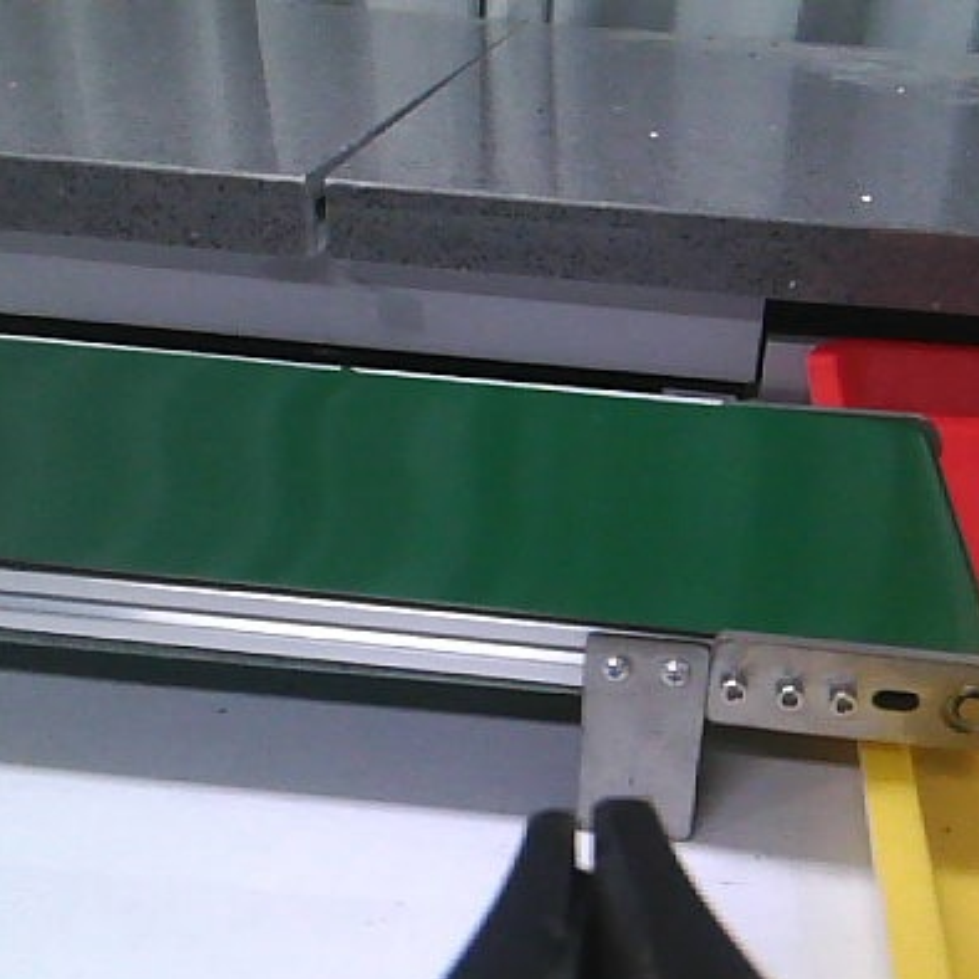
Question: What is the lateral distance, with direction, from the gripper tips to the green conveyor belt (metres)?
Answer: left 0.135 m

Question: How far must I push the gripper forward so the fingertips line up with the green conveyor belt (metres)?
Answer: 0.275 m

